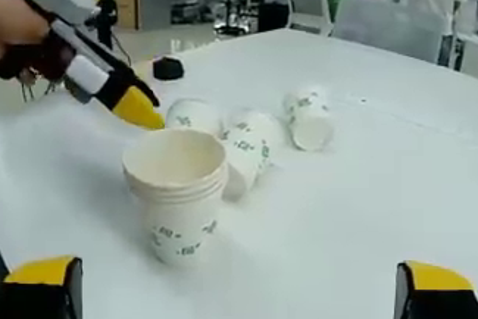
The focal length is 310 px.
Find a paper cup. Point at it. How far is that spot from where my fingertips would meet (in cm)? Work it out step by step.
Where the fingertips would meet: pixel (262, 240), depth ≈ 12.8 cm
Paper cup: pixel (309, 110), depth ≈ 39.2 cm
Forward = object depth − fingertip depth = 39.2 − 12.8 = 26.4 cm
Right of the fingertips ≈ 8.2 cm
Down from the fingertips ≈ -6.0 cm
Straight-line distance = √(forward² + right² + down²) = √(26.4² + 8.2² + (-6.0)²) = 28.3 cm
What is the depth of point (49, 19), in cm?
21.5
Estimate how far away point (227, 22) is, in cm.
486.5
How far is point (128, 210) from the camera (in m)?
0.287
